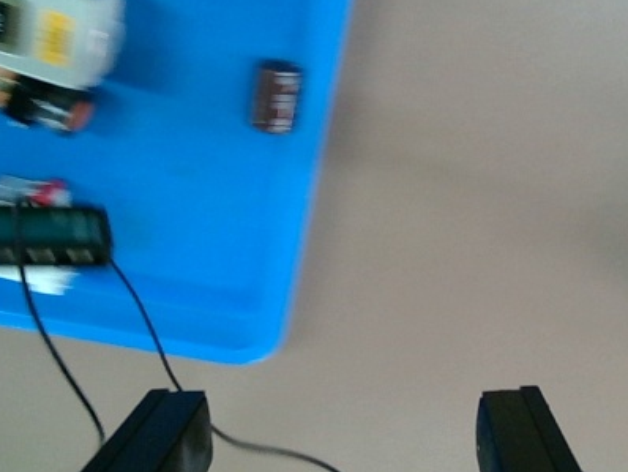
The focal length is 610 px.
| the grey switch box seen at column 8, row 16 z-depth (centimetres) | 34.8 |
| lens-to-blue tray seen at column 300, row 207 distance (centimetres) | 42.0 |
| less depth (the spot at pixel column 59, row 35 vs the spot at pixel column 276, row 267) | spot at pixel column 59, row 35 |
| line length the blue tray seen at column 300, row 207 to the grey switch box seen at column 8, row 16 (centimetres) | 20.2 |
